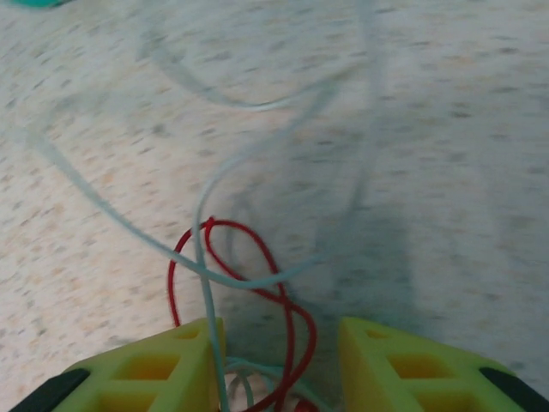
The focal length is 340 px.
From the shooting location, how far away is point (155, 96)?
12.3 centimetres

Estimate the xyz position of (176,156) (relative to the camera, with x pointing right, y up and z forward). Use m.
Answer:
(-0.035, 0.019, 0.118)

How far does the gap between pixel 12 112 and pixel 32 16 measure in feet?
0.14

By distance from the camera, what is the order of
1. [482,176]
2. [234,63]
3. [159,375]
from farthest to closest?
[234,63], [482,176], [159,375]

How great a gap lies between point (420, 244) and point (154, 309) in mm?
89

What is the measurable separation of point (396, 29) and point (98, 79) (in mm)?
110

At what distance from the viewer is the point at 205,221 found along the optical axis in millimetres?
113

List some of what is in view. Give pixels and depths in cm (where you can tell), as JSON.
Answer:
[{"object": "red cable", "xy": [171, 283]}, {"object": "pale cable", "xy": [200, 255]}, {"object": "speckled table", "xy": [446, 130], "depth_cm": 9.8}]

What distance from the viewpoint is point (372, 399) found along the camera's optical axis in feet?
0.21

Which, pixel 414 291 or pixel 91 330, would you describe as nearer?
pixel 414 291

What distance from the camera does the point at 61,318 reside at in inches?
4.84

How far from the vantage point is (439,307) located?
0.09m

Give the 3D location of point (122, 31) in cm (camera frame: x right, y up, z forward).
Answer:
(-5.9, 6.9, 12.9)

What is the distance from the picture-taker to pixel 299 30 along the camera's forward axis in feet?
0.37

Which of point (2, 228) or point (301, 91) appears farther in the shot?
point (2, 228)

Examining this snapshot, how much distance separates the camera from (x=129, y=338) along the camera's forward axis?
11.6 centimetres

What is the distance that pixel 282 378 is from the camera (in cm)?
10.1

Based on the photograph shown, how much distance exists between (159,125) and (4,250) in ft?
0.27
